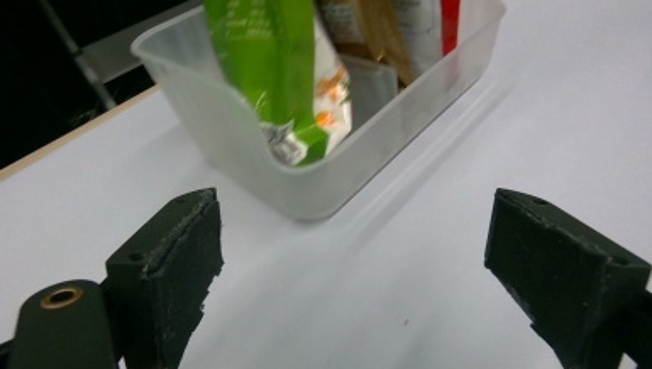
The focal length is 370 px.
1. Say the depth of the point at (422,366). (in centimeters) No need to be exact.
15 centimeters
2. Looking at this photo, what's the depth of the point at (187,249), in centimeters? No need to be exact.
8 centimeters
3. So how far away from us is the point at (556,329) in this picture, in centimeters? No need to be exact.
8 centimeters
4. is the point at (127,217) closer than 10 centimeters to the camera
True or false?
False
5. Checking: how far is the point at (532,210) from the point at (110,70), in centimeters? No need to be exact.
172 centimeters
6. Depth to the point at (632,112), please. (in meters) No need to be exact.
0.25 meters
